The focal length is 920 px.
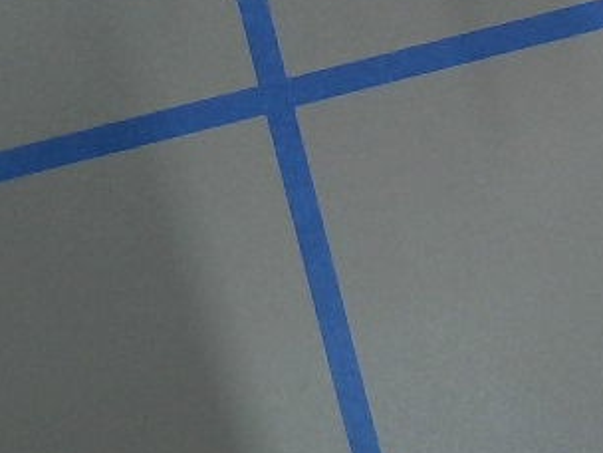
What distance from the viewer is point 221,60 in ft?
1.036

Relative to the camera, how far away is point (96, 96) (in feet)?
1.050

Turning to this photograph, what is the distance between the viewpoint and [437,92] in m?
0.312

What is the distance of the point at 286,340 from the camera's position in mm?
327

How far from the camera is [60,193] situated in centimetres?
32.5

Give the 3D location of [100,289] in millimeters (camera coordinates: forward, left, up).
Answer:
(329, 69, -21)

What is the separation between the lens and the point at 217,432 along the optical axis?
0.333m

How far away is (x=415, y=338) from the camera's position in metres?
0.324

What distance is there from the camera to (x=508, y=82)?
0.310 metres

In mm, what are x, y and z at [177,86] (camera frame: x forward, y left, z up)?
(318, 42, 48)

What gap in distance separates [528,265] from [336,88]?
9.1cm

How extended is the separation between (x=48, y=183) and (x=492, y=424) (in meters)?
0.177

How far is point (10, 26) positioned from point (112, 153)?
55mm

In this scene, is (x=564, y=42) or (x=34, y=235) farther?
(x=34, y=235)

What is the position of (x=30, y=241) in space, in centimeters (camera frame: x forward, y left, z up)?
(32.8, 9.3, -0.5)

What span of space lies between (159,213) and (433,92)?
0.340ft

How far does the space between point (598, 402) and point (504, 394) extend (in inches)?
1.31

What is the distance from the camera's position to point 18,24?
319mm

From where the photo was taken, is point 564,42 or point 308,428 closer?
point 564,42

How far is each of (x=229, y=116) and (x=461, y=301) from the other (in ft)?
0.339

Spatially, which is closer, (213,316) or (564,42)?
(564,42)
